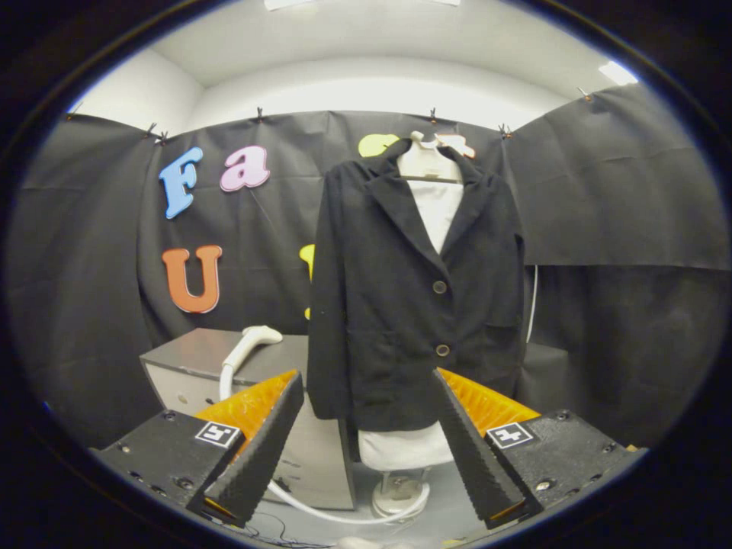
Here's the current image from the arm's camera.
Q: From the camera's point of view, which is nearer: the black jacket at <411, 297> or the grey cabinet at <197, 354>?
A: the black jacket
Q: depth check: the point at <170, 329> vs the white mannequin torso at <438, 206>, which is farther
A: the point at <170, 329>
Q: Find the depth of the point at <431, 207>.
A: 17.2 inches
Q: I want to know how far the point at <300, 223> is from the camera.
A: 33.6 inches
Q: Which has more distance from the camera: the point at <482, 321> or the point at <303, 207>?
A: the point at <303, 207>
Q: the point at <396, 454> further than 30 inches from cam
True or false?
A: false
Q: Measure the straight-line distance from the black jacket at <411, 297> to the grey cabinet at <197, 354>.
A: 21.8 inches
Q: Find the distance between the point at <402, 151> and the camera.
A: 18.2 inches
